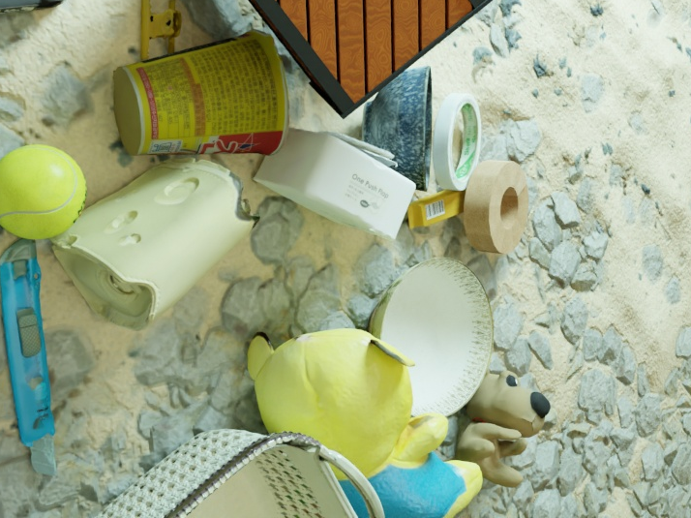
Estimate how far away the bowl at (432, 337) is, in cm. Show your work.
Edge pixels: (432, 258), (432, 413)
True size ≈ 14.4 cm
Size in pixels = 413 − 258 = 155 px
Focal length ≈ 890 px
Depth = focal length × true size / size in pixels = 890 × 14.4 / 155 = 82.7 cm
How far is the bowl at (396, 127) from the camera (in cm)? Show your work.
Edge pixels: (420, 67), (420, 190)
True size ≈ 11.2 cm
Size in pixels = 190 − 67 = 123 px
Depth = focal length × true size / size in pixels = 890 × 11.2 / 123 = 81.0 cm
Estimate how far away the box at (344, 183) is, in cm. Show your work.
Edge pixels: (264, 157), (405, 217)
True size ≈ 12.9 cm
Size in pixels = √((405 − 264)² + (217 − 157)²) = 153 px
Depth = focal length × true size / size in pixels = 890 × 12.9 / 153 = 75.0 cm
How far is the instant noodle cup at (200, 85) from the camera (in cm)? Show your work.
Edge pixels: (113, 92), (286, 92)
True size ≈ 13.3 cm
Size in pixels = 286 − 113 = 173 px
Depth = focal length × true size / size in pixels = 890 × 13.3 / 173 = 68.4 cm
